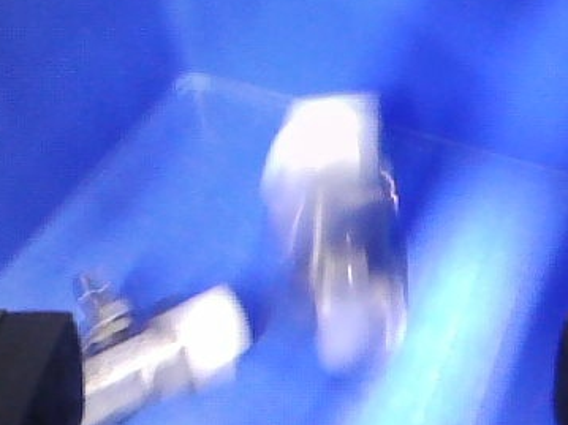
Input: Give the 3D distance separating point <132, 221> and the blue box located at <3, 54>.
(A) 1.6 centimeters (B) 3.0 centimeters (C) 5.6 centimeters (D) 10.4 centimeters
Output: D
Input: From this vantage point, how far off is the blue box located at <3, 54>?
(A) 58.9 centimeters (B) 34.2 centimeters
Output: B
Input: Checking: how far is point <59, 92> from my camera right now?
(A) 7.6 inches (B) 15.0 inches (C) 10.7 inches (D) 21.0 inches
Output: B
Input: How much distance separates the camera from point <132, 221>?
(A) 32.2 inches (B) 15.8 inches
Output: B
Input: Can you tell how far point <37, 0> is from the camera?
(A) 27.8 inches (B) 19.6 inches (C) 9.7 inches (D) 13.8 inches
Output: D
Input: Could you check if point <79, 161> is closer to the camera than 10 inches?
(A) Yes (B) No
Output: B
